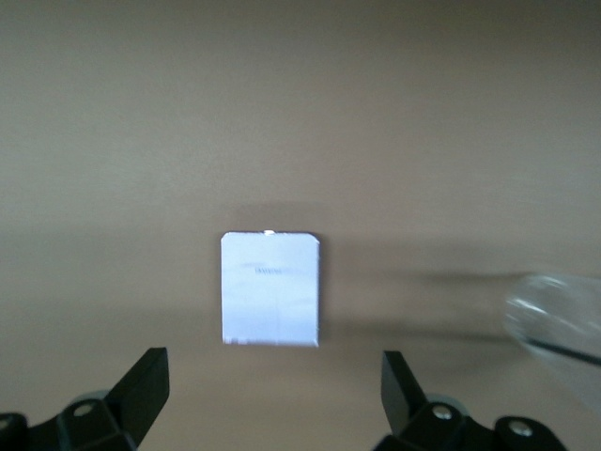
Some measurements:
Q1. Depth to the phone at (x=270, y=289), please.
A1. 27 cm

Q2. Could you estimate how far the surface at (x=379, y=136) is from the camera?
A2. 28 cm

Q3. Could you tell me how far apart the phone at (x=270, y=289) and the surface at (x=346, y=359) really are?
A3. 9 cm

Q4. Please tell me the depth of the surface at (x=175, y=24) as seen from the camera.
A4. 28 cm

Q5. Does the surface at (x=548, y=235) lie beyond 46 cm of the camera? (yes/no)
A5. no

Q6. I'm checking: the surface at (x=346, y=359) further than 10 cm from the camera? (yes/no)
A6. yes

